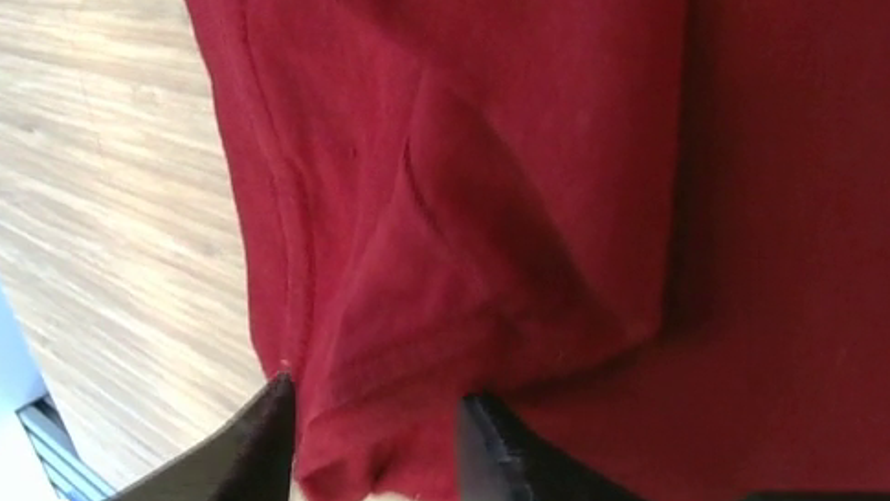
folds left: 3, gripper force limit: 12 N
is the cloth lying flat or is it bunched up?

folded over and wrinkled

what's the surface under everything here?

It's a light surface with a wood-grain look.

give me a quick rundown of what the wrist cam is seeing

A dark red piece of fabric with visible seams takes up most of the view, creased and folded over itself. It's on a pale wood-grain surface, and two dark, blurry gripper fingers reach in from the bottom edge. Something light blue and a grey piece show at the lower left.

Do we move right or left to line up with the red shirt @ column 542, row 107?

right

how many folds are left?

There are 3 folds left.

